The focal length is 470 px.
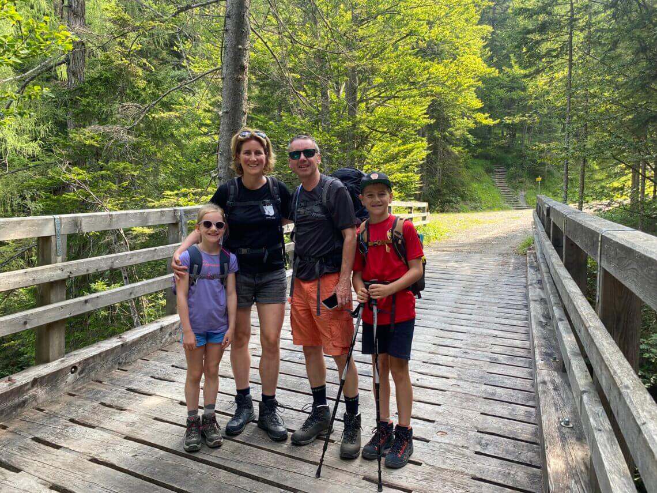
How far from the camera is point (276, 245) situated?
335 cm

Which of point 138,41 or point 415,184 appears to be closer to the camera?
point 138,41

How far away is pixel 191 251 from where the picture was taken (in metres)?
3.13

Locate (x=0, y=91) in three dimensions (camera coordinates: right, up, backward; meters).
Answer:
(-4.56, 2.16, -6.51)

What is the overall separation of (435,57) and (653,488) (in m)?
21.9

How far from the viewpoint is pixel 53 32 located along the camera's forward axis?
19.4 feet

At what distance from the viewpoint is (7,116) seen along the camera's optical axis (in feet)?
23.5

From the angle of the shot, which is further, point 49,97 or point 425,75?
point 425,75

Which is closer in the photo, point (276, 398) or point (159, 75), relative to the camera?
point (276, 398)

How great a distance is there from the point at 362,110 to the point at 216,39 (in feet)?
22.8

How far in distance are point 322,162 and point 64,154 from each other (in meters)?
6.98

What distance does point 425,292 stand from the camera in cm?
807

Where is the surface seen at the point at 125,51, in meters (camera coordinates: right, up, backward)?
(-4.09, 3.92, -9.41)

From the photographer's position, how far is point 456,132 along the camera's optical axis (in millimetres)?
30516

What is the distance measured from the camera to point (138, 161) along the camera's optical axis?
11.2m

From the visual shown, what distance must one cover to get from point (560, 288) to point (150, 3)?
369 inches

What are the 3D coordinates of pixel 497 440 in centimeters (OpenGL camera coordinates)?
(115, -133, -320)

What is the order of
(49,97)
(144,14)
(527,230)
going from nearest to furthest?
(144,14)
(49,97)
(527,230)

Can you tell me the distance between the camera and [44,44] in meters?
6.00

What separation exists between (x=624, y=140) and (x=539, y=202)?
2227mm

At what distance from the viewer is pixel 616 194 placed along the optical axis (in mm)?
12250

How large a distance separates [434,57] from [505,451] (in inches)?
811

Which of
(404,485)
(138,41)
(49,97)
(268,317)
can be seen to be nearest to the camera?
(404,485)
